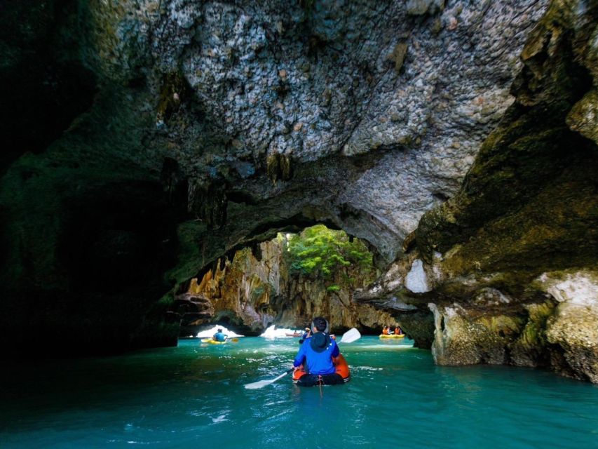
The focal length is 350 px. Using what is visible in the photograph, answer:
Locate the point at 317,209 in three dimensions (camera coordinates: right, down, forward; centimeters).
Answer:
(69, -56, 1304)

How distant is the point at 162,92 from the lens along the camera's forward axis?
6.95 metres

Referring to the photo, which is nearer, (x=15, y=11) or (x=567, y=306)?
(x=15, y=11)

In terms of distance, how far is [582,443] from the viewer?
12.1ft

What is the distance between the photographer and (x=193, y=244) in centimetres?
1381

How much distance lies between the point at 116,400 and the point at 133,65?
6098 millimetres

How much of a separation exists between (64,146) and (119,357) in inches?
398

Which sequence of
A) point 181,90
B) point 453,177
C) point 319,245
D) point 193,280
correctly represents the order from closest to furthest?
point 181,90 → point 453,177 → point 193,280 → point 319,245

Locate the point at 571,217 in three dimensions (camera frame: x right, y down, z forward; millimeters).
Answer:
(4756, -117, 5943)

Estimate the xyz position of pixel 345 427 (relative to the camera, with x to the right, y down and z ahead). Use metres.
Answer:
(0.61, 2.61, 4.49)

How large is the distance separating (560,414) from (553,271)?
3461 mm

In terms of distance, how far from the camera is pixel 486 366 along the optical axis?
9.24 meters

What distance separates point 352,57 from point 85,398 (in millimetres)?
8213

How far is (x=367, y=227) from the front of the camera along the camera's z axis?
13.1 meters

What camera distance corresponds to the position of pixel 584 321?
6529 millimetres

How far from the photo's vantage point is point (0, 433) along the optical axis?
4737 mm

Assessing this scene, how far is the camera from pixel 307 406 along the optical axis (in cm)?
569

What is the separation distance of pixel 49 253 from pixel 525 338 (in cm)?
1337

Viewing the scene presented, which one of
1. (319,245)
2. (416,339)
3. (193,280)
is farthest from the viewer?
(319,245)

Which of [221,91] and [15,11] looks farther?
[221,91]

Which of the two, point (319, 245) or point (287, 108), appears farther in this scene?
point (319, 245)

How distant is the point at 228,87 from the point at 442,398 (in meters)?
7.01

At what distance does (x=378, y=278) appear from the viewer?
11298mm
